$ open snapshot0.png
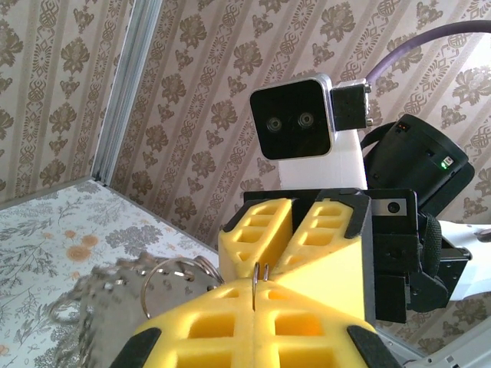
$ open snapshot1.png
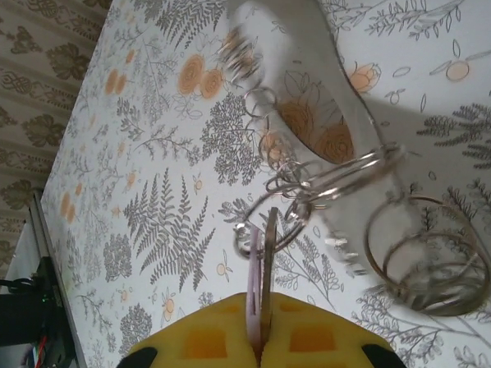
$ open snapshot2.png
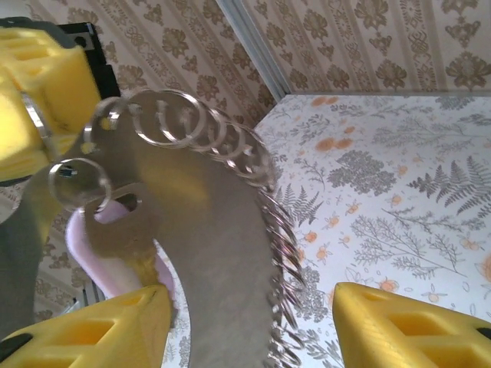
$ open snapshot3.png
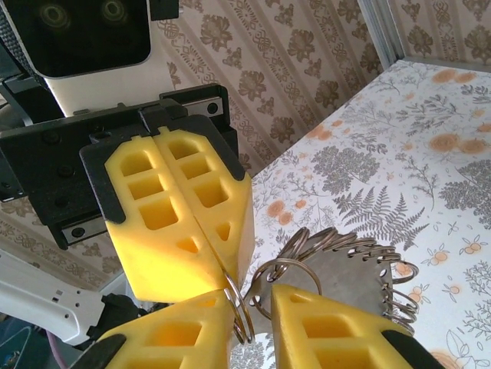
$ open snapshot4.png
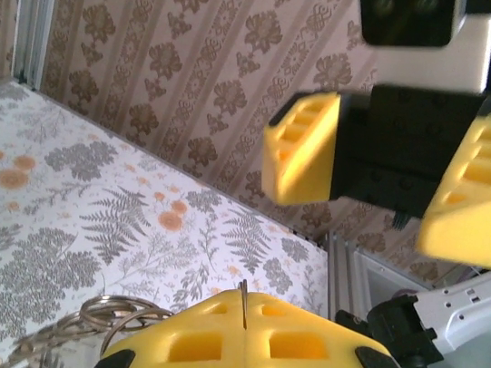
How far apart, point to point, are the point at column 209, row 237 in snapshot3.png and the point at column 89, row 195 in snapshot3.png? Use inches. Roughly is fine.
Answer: 3 in
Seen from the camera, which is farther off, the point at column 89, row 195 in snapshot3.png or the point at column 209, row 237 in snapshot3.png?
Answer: The point at column 89, row 195 in snapshot3.png is further.
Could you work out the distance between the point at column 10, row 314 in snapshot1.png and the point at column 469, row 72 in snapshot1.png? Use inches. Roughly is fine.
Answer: Roughly 20 in.
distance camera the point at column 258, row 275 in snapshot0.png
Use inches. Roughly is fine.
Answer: Approximately 4 in.
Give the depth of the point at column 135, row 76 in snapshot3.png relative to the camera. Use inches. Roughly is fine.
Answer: The camera is 5 in from the point at column 135, row 76 in snapshot3.png.
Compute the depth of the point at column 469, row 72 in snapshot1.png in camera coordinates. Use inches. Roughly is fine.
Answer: It's roughly 5 in from the lens.
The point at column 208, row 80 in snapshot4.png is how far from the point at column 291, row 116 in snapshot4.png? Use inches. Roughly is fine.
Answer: Close to 21 in.
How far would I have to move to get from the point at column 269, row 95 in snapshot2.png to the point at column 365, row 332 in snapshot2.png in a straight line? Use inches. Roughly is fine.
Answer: Estimated: 35 in.
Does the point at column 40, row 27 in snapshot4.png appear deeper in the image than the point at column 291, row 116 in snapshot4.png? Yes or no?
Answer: yes
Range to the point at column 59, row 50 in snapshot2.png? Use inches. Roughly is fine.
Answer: It's about 4 in away.
